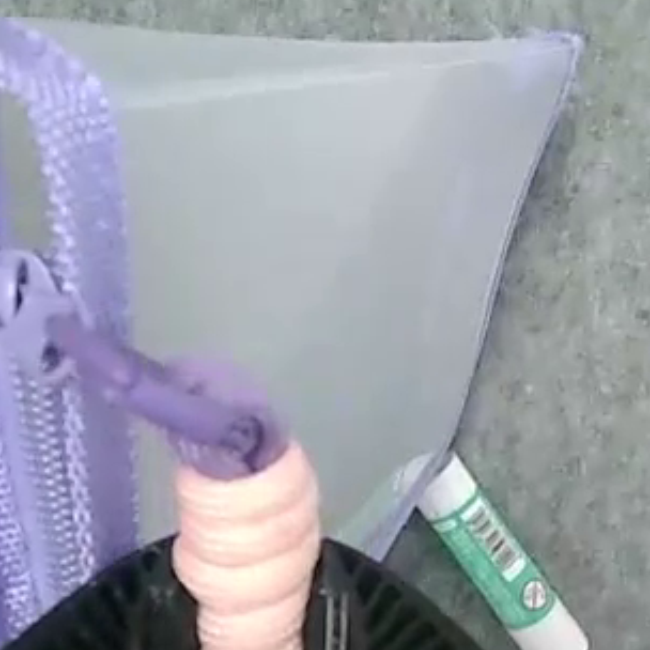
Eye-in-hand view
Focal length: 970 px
Width-wise, the green label comes in at 1.9 cm.
Taking its longest dimension, the green label measures about 4.6 cm.
Depth-wise, of the green label and the pink coiled zipper charm, the nearer is the pink coiled zipper charm.
